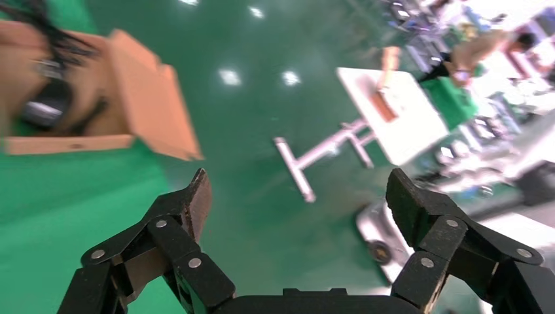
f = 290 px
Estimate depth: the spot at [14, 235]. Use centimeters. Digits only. 40.6
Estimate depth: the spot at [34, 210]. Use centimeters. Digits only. 43.2
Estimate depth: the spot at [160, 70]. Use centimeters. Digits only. 74.3
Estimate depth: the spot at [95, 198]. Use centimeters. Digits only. 49.1
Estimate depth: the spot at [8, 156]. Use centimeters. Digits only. 44.6
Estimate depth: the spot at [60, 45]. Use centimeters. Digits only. 53.4
